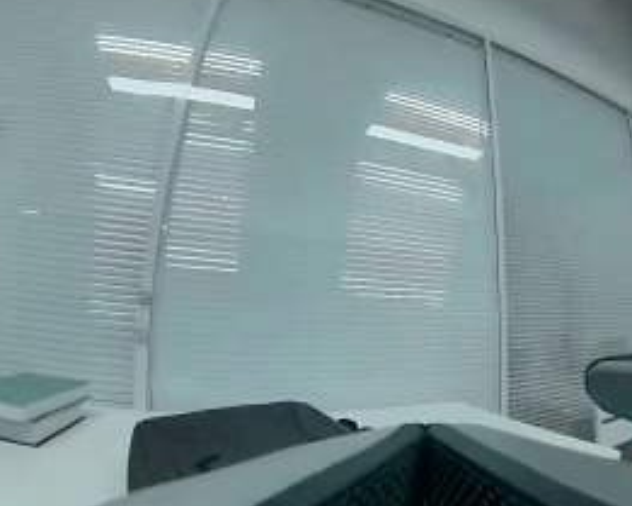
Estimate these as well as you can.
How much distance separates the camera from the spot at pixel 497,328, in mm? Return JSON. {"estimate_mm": 1148}
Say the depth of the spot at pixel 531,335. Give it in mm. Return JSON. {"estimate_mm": 1171}
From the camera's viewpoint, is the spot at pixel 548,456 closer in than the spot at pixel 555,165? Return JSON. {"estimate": true}
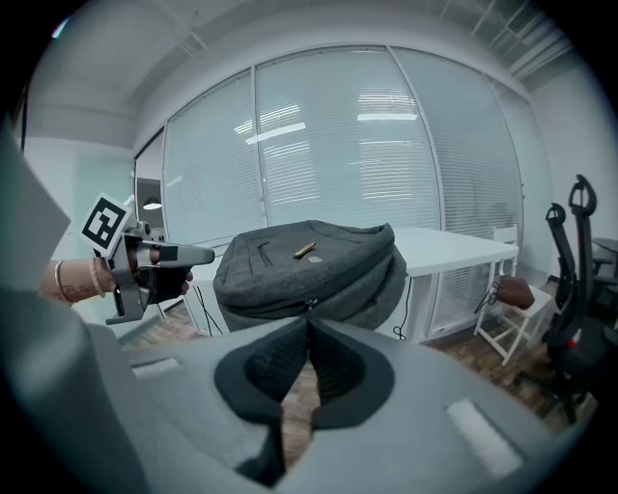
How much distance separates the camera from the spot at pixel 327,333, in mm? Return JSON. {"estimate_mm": 82}
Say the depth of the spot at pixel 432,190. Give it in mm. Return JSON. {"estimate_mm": 694}
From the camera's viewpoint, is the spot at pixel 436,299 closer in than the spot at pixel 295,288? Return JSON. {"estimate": false}
